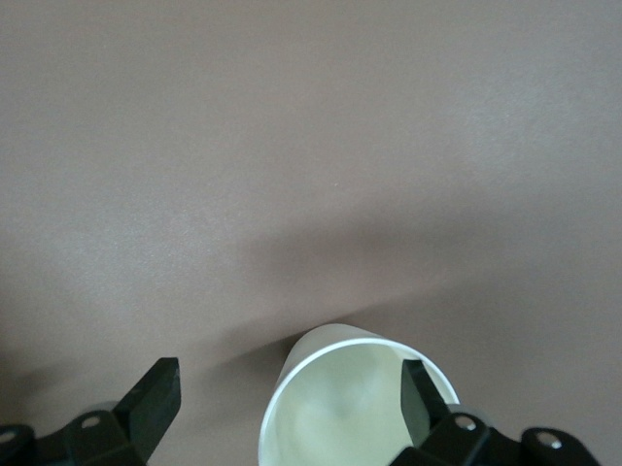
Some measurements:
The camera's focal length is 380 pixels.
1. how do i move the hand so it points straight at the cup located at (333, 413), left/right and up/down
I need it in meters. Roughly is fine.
0.02 meters to the right, then 0.04 meters down
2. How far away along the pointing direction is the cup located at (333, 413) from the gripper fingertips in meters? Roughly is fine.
0.04 meters
